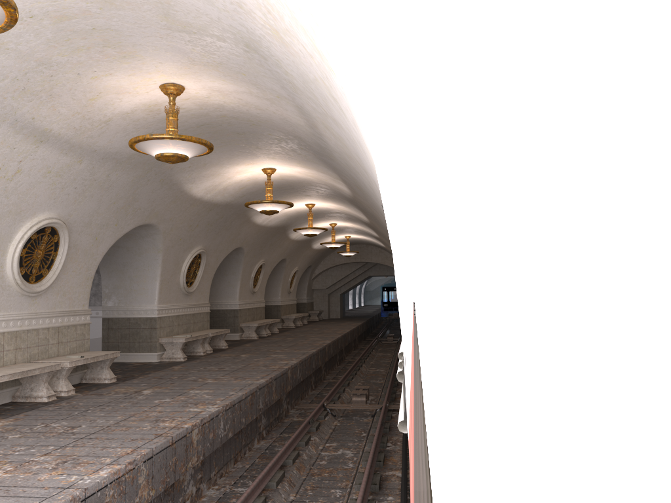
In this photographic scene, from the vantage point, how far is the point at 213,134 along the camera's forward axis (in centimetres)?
930

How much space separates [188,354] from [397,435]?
6155 millimetres

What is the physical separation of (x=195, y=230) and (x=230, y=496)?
7636 millimetres

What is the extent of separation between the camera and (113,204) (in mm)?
9793

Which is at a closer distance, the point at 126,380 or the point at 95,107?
the point at 95,107

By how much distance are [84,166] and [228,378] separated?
13.6 ft

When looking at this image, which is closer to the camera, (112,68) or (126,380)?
(112,68)

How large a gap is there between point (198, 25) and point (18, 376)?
5.07 meters

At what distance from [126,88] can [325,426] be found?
698cm

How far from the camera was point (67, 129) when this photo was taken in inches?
292

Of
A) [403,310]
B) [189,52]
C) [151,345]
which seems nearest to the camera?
[403,310]

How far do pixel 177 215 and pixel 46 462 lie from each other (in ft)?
25.0

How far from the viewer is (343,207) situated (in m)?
16.5

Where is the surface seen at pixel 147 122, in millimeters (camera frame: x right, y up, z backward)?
(-2653, 1820, -8212)

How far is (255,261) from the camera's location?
19.6 metres

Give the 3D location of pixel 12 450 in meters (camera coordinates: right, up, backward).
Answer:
(-3.04, -1.88, -5.47)

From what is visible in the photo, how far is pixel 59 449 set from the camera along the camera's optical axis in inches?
216

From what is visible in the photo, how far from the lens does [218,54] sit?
583 cm

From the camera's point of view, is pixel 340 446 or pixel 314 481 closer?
pixel 314 481

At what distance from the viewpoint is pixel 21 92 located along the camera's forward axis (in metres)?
6.32

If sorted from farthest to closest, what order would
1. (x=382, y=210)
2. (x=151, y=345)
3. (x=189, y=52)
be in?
(x=151, y=345) → (x=382, y=210) → (x=189, y=52)

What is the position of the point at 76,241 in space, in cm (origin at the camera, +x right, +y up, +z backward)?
(-418, 16, -937)

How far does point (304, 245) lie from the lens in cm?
2431
